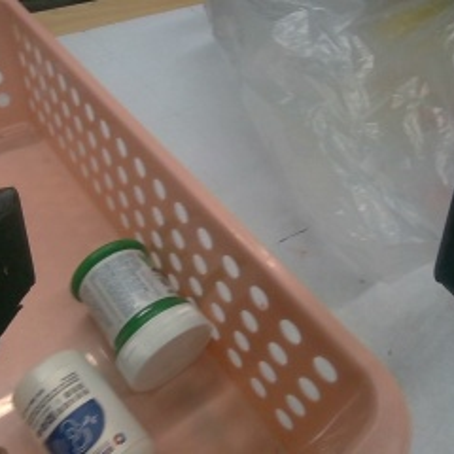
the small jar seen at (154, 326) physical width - 3.2 centimeters
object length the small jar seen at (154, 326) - 6.3 centimeters
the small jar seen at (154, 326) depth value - 15.5 centimeters
